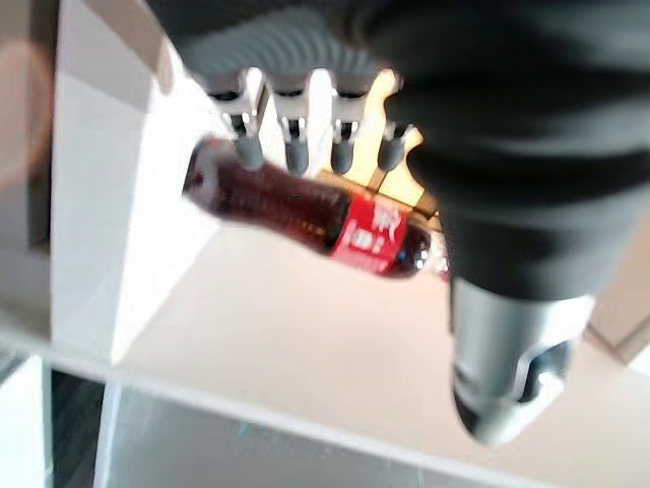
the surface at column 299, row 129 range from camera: 0.16 metres.
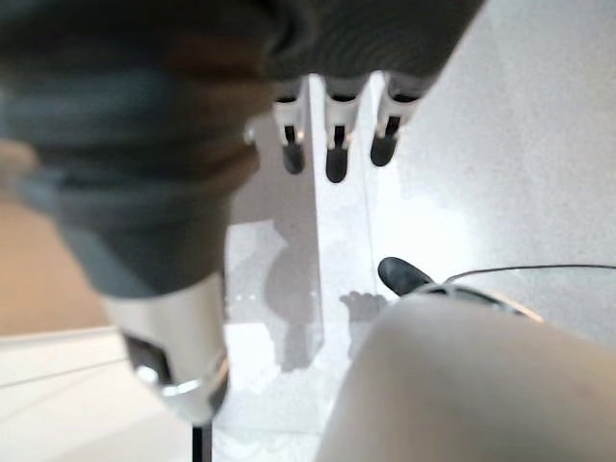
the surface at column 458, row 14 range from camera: 0.06 metres.
